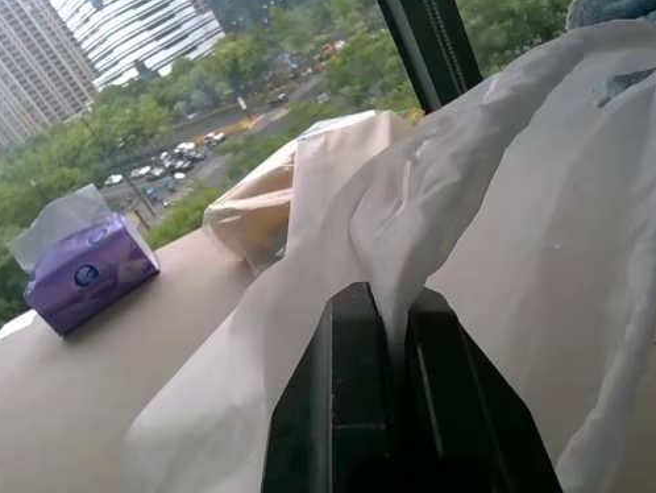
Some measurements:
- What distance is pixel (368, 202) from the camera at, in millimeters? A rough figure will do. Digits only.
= 117
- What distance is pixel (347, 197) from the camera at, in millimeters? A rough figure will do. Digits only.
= 131
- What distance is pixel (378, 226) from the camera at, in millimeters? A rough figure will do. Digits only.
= 99
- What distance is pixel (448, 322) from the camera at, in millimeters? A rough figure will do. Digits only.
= 74
